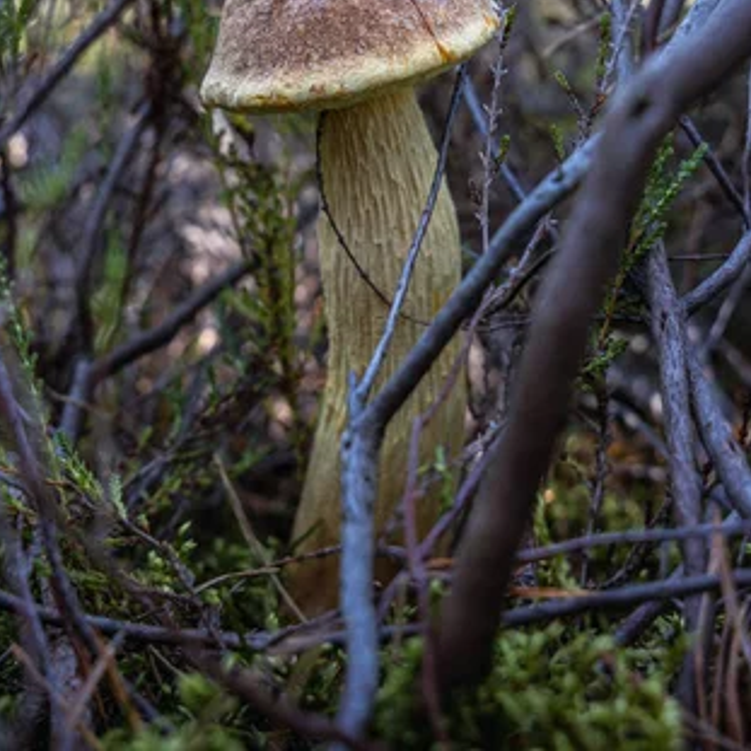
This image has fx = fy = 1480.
To grasp the twig at pixel (x=167, y=324), what opening width is needed? In cm, please. Leave out the unit. -> 0.6
Which of these is closer to the viewer: the twig at pixel (x=167, y=324) or the mushroom at pixel (x=365, y=172)? -> mushroom
Of the mushroom cap at pixel (x=341, y=20) and the mushroom stem at pixel (x=358, y=312), which sits deeper in the scene? -> mushroom stem
